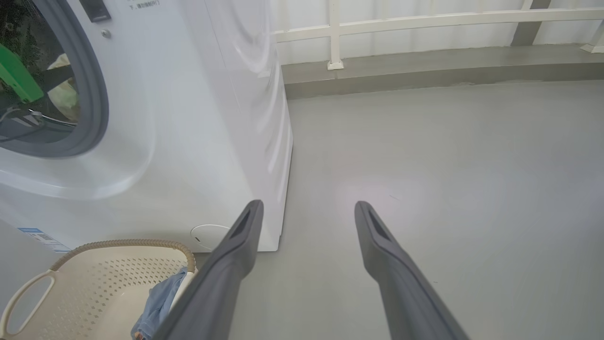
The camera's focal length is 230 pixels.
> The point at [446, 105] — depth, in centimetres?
88.4 cm.
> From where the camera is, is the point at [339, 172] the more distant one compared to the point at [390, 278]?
Yes.
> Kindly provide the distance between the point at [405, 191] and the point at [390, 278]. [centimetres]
58.6 cm.
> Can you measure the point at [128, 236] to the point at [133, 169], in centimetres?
20.8 cm.
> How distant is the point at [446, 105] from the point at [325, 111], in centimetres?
46.5 cm.
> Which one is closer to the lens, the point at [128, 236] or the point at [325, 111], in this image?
The point at [128, 236].
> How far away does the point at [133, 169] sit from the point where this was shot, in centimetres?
36.5 cm.
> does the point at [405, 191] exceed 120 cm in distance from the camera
No.
